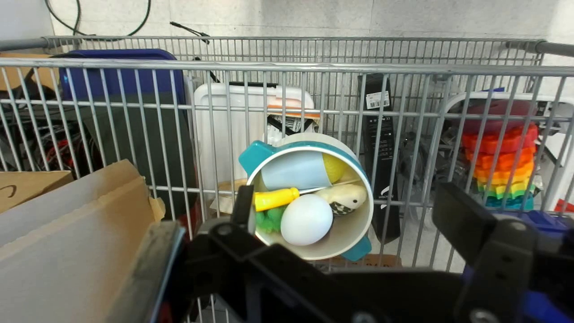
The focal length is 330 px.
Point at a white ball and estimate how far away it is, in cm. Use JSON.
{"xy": [307, 214], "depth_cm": 29.9}
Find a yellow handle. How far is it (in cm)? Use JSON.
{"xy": [274, 198], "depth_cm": 31.1}
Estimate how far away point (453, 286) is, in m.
0.09
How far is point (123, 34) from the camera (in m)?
1.07
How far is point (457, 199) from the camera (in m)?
0.14
